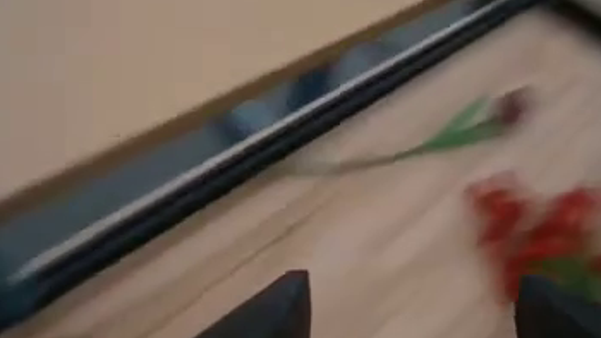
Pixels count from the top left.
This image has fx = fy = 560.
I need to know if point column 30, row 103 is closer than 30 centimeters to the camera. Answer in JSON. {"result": false}
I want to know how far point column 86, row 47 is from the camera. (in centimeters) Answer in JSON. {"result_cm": 59.6}
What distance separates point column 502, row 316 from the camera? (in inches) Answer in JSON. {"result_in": 17.3}
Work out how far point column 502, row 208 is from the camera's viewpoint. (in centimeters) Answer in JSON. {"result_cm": 52.0}
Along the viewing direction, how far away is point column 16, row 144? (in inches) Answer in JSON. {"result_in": 19.7}
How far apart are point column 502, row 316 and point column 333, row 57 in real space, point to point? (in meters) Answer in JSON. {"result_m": 0.362}
